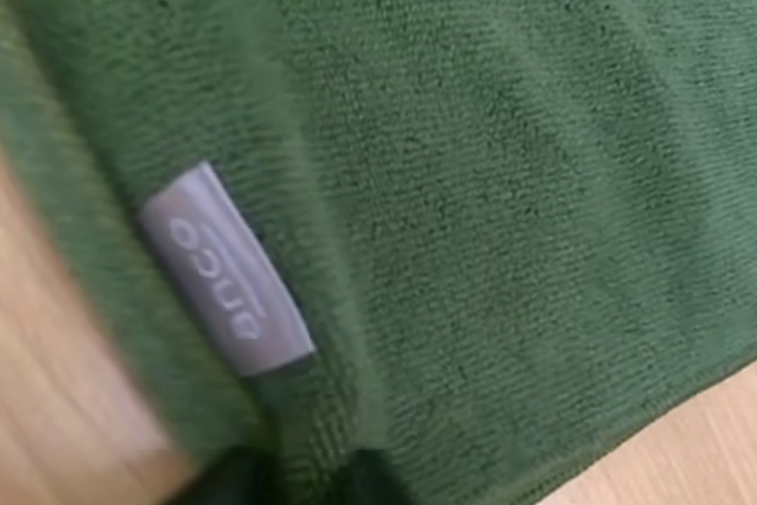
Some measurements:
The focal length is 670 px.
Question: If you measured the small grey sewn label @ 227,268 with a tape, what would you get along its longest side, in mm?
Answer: I'd say 36 millimetres.

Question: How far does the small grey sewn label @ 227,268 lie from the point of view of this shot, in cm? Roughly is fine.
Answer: Around 11 centimetres.

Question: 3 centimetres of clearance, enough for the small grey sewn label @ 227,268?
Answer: Yes.

